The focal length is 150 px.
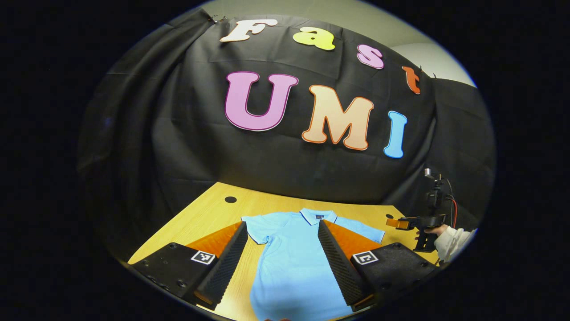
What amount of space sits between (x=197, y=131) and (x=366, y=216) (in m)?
0.931

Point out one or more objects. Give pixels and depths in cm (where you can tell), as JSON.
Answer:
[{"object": "light blue polo shirt", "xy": [291, 263], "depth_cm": 29.7}, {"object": "wooden table", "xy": [209, 214], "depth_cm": 42.7}, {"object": "white sleeve", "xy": [450, 240]}]

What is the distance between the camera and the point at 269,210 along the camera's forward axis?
54.3cm

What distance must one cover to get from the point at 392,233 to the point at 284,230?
47.2 centimetres

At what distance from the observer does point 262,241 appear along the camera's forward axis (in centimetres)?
36.7

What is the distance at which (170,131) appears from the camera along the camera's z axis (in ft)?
1.745

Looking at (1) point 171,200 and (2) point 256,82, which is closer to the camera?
(2) point 256,82

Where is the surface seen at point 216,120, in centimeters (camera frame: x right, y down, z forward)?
(-31.4, -22.7, 57.0)

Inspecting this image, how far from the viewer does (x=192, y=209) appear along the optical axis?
0.417 m

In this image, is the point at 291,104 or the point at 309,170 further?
the point at 309,170

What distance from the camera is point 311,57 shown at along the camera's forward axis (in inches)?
19.42

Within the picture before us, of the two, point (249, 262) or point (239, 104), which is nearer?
point (249, 262)

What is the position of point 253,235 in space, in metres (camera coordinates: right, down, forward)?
(-0.100, 0.254, 0.387)

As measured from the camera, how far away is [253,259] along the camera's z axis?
29.3cm

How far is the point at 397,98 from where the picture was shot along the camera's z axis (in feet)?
1.746

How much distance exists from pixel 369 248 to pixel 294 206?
1.792 ft

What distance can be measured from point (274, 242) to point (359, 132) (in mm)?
621

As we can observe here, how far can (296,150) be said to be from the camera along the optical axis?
623 mm
